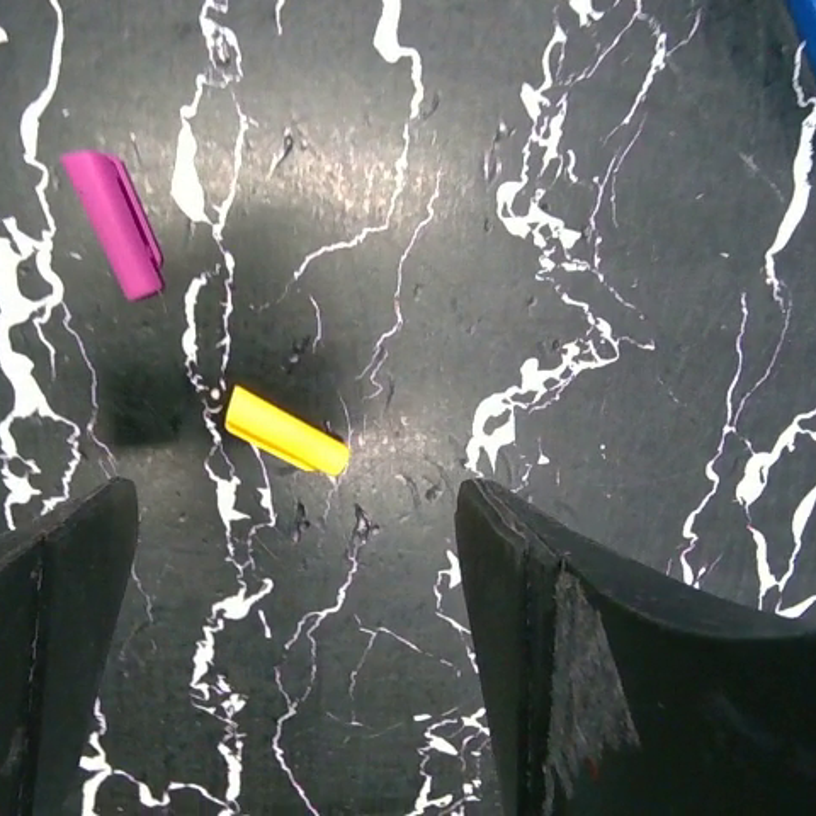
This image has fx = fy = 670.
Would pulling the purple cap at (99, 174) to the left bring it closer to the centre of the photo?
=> no
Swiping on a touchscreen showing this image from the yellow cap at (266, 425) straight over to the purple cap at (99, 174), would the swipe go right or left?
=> left
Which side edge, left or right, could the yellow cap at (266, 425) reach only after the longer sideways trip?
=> right
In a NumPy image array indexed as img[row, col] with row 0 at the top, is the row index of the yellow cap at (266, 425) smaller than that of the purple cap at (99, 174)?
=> no
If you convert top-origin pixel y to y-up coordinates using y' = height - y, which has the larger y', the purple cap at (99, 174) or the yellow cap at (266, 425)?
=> the purple cap
